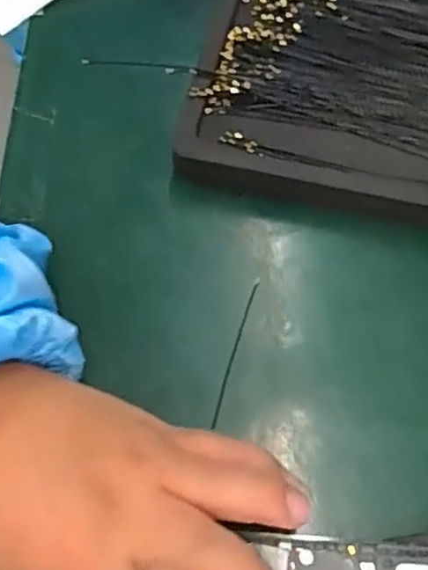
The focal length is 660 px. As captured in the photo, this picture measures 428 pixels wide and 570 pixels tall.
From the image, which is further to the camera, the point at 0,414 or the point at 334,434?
the point at 334,434

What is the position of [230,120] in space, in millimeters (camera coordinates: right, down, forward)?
(9, -85, 344)

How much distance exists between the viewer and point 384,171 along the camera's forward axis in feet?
1.066

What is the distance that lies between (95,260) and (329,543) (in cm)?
17.7

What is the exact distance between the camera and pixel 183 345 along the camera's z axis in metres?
0.308

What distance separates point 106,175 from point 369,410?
0.179 meters

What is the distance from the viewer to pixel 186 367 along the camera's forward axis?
0.993ft

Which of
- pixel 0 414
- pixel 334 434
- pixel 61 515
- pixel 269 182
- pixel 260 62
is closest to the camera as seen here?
pixel 61 515

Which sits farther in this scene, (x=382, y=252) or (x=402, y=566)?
(x=382, y=252)

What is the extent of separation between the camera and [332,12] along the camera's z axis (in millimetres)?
369

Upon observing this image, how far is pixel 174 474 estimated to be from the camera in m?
0.231

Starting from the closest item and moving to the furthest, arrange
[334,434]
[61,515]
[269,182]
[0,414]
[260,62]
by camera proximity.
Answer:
[61,515]
[0,414]
[334,434]
[269,182]
[260,62]

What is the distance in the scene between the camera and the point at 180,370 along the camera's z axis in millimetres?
302

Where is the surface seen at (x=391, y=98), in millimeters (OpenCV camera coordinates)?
(95, -100, 345)

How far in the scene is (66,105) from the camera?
362 millimetres

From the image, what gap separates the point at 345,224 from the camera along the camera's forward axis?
31.5 cm

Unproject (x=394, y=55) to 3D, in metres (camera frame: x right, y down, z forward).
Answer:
(0.100, -0.127, 0.356)

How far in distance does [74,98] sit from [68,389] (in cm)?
17.4

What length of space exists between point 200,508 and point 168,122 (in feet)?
0.657

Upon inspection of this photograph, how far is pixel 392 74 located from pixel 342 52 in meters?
0.031

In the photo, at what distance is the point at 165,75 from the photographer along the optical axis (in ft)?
1.146

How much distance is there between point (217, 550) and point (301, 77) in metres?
0.242

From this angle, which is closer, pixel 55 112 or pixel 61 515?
pixel 61 515
